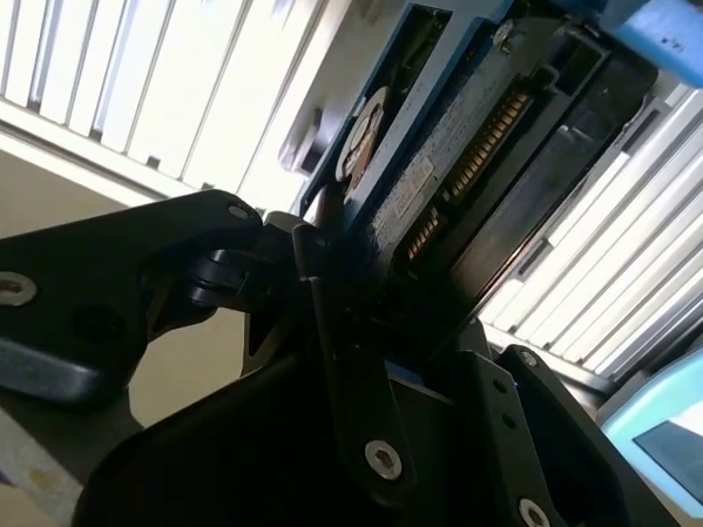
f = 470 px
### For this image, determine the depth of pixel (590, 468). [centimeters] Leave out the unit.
9.4

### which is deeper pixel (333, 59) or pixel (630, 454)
pixel (630, 454)

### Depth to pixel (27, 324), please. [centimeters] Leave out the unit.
6.3

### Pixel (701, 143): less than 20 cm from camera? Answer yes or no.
no

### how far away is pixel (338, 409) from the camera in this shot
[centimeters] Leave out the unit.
7.2

